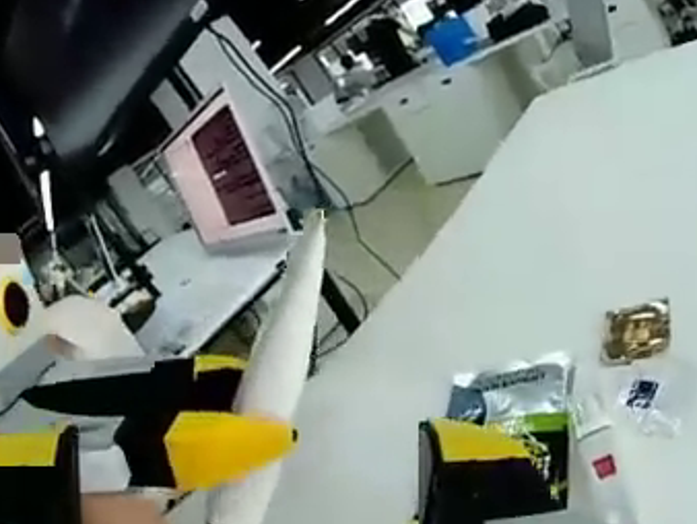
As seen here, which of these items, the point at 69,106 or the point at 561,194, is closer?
the point at 561,194

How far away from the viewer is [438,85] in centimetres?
257.7

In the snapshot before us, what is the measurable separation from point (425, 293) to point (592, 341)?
0.266 metres

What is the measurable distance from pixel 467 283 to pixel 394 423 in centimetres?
21.4

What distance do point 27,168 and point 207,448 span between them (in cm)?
128.3

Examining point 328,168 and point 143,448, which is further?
point 328,168

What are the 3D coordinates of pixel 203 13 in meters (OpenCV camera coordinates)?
(-0.145, -0.270, 0.397)

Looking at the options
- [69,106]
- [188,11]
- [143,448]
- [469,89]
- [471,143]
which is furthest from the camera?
[471,143]

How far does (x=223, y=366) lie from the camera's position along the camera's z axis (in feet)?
0.683

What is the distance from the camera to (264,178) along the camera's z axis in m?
0.588

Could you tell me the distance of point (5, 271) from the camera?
15.4 centimetres

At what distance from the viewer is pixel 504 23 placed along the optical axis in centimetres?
223.6

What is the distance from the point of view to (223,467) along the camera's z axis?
149mm

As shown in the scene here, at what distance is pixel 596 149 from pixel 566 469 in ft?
1.710

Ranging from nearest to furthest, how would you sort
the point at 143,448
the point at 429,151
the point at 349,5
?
the point at 143,448 < the point at 429,151 < the point at 349,5

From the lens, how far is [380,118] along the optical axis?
12.641ft

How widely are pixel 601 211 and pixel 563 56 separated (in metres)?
2.067

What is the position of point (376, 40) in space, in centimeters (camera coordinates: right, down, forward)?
(41.2, -244.5, 443.8)

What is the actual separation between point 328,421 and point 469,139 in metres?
2.599

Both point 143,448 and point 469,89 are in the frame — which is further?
point 469,89

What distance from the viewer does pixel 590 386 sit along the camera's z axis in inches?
11.76

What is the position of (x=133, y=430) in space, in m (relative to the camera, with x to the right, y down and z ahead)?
(-0.080, 0.067, 0.145)

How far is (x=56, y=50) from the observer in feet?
1.824
